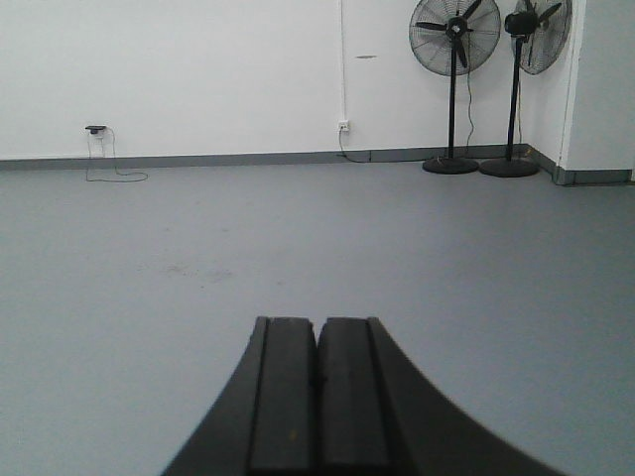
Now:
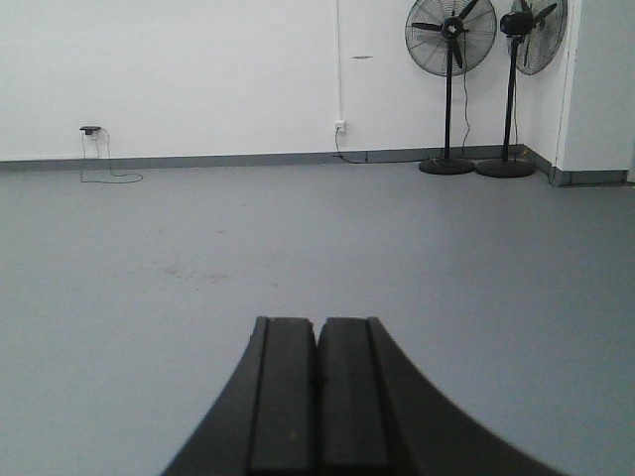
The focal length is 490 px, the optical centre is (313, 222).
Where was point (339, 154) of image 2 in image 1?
[343, 153]
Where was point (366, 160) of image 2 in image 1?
[370, 159]
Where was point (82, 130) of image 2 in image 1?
[88, 129]
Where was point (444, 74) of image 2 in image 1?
[447, 74]
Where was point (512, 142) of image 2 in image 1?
[516, 141]
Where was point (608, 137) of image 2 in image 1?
[612, 136]
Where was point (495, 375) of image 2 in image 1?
[498, 373]
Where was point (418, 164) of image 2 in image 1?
[421, 163]
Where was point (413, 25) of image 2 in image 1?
[417, 24]
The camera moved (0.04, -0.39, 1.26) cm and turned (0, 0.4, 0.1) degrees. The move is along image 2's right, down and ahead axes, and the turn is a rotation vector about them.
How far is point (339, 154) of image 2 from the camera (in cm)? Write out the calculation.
In image 1: (343, 153)
Lens distortion: small
Corrected for the turn = (343, 153) rotated by (0, -0.4, -0.1) degrees = (339, 153)
Disparity in y = 153 − 154 = -1 px, too small to triangulate
Depth ≈ 384.0 cm
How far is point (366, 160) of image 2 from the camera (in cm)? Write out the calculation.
In image 1: (370, 159)
Lens distortion: small
Corrected for the turn = (370, 159) rotated by (0, -0.4, -0.1) degrees = (366, 159)
Disparity in y = 159 − 160 = -1 px, too small to triangulate
Depth ≈ 383.2 cm
